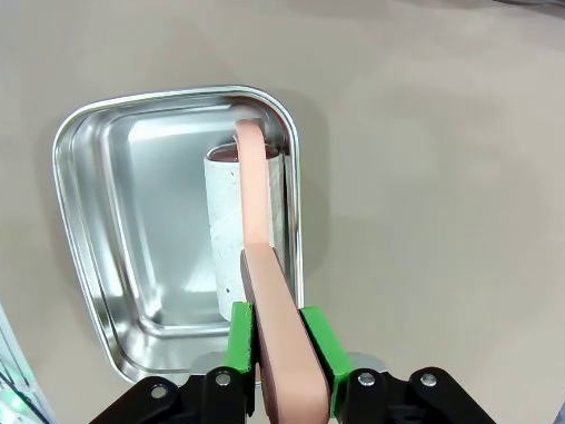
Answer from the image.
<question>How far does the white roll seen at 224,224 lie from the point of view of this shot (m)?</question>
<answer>approx. 0.217 m</answer>
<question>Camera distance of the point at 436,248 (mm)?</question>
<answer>approx. 286 mm</answer>
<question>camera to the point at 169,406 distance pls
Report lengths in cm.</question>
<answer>approx. 9.1 cm</answer>
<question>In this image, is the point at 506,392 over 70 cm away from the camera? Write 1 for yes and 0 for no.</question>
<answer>0</answer>
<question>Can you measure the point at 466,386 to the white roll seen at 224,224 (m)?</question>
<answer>approx. 0.300 m</answer>
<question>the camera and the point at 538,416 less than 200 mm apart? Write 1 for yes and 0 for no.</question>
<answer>0</answer>
